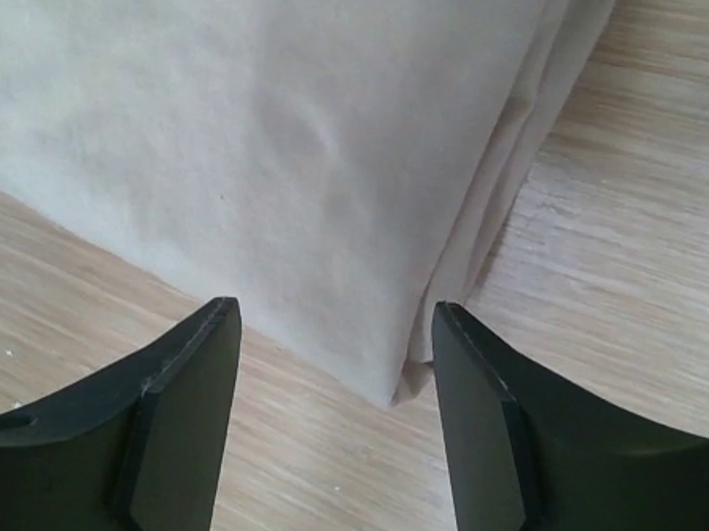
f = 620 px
depth to the surface at <528, 517> = 7.4 cm
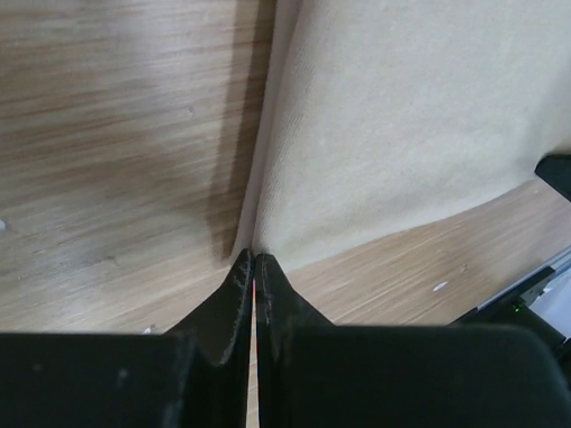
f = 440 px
depth to the surface at <445, 9> = 15.2 cm
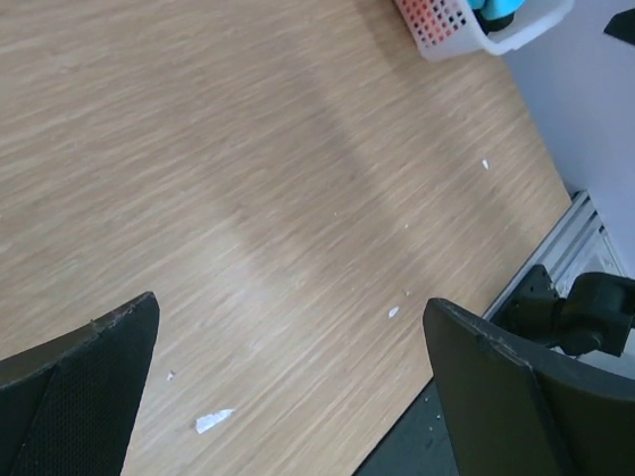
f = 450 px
depth to the surface at <53, 412> = 8.2 cm
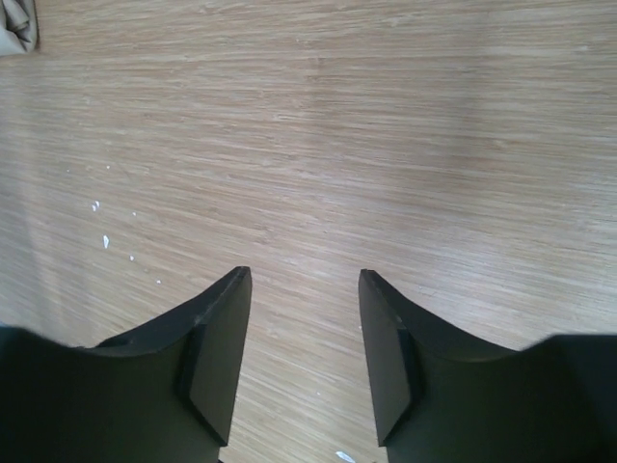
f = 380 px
depth to the surface at <218, 374> = 9.6 cm
